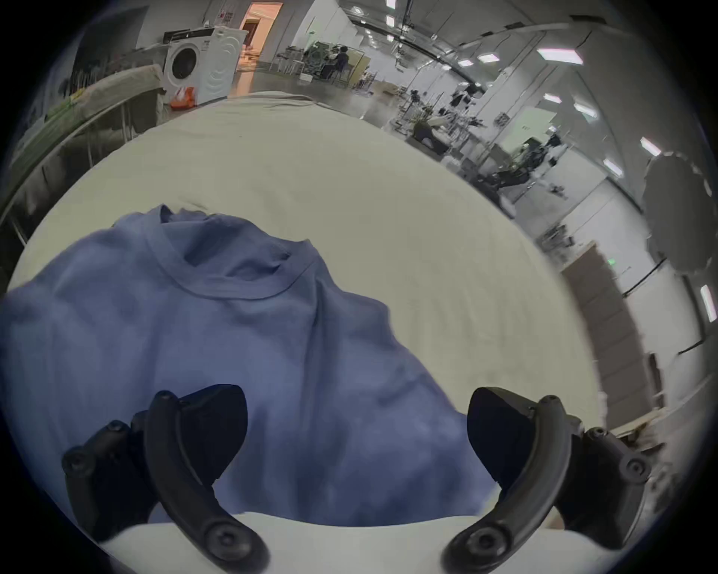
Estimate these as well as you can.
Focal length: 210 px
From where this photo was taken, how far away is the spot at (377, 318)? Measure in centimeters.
18.4

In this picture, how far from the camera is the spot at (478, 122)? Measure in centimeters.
262.5

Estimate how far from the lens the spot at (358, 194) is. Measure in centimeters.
30.1

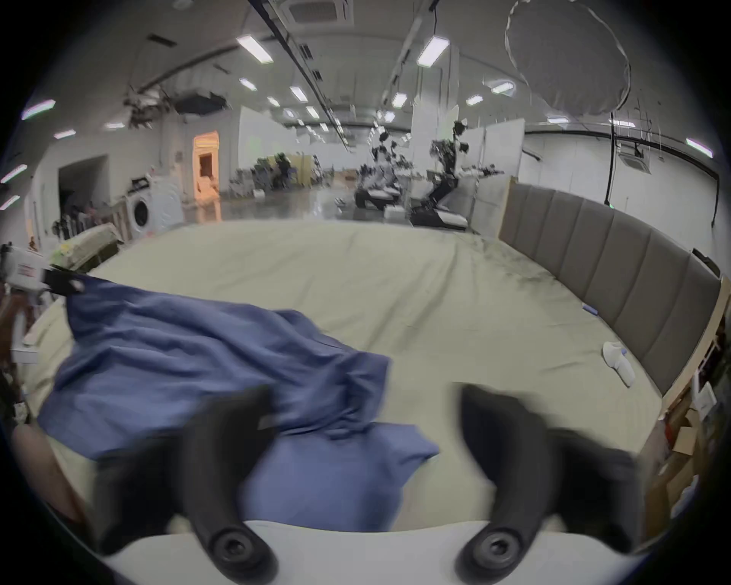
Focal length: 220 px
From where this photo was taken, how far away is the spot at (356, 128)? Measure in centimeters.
640.6

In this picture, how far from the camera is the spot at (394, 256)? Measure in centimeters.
63.5

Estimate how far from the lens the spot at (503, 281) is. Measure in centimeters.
55.9

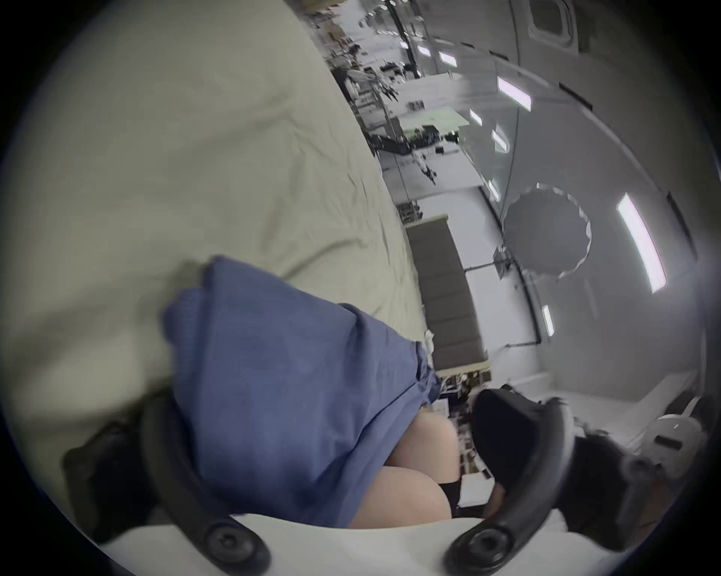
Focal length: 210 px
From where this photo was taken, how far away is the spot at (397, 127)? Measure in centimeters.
307.1

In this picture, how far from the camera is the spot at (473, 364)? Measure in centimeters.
121.8

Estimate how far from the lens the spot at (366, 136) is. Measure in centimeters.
234.0

